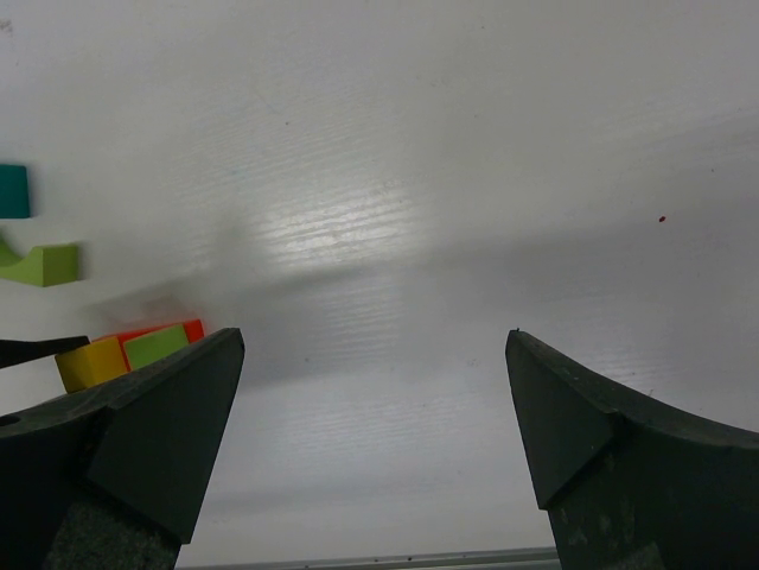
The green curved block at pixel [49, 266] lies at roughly 11 inches from the camera.
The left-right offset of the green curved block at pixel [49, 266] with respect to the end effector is 8 inches to the left.
